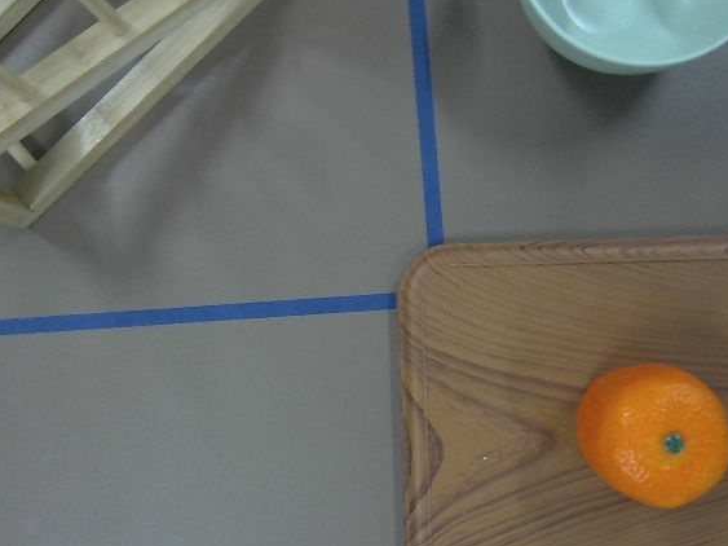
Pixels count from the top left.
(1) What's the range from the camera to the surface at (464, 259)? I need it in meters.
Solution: It's about 0.354 m away.
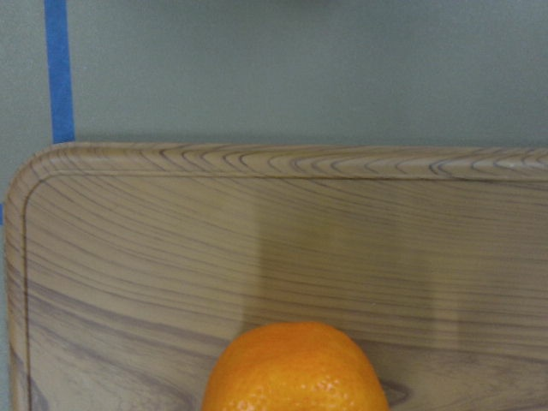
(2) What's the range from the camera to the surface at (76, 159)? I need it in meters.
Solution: It's about 0.172 m away.
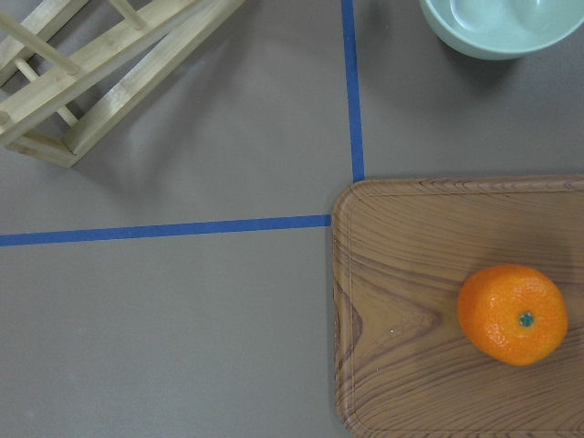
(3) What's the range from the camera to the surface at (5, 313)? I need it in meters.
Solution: It's about 0.378 m away.
